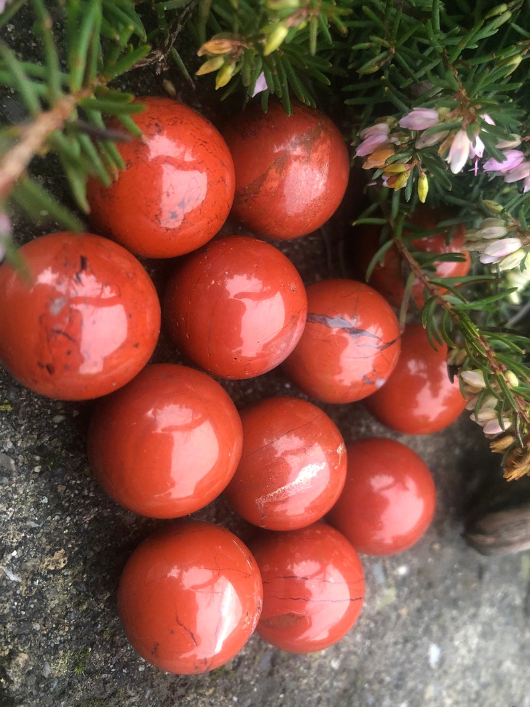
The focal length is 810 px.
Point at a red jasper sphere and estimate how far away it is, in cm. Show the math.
Position in the image: (166, 183)
Edges: (135, 252), (199, 114)
Size in pixels = √((199 - 135)² + (252 - 114)²) = 152 px
True size ≈ 2.4 cm
Distance = focal length · true size / size in pixels = 810 · 2.4 / 152 = 12.8 cm
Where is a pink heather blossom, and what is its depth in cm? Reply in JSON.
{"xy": [458, 151], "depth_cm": 11.9}
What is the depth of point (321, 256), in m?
0.176
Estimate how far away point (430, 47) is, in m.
0.133
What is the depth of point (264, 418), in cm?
15.0
